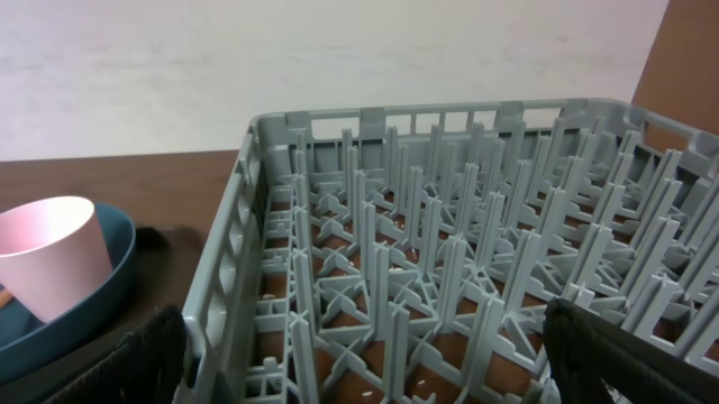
* **fingertips to the pale pink cup along approach axis:** 14.0cm
* **the pale pink cup side relative to gripper (left/right):** left
